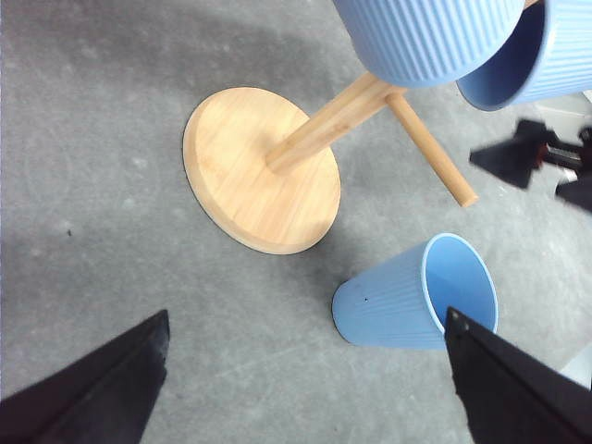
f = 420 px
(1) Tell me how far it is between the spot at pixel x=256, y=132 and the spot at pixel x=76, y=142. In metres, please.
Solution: 0.137
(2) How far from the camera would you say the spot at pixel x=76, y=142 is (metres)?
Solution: 0.281
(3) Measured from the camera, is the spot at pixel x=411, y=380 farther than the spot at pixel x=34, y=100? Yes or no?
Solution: Yes
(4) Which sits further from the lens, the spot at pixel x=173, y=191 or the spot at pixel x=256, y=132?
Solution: spot at pixel x=256, y=132
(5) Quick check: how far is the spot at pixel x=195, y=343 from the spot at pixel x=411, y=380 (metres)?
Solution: 0.211
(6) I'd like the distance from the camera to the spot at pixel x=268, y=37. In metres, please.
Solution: 0.428
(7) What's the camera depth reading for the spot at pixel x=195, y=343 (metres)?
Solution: 0.283
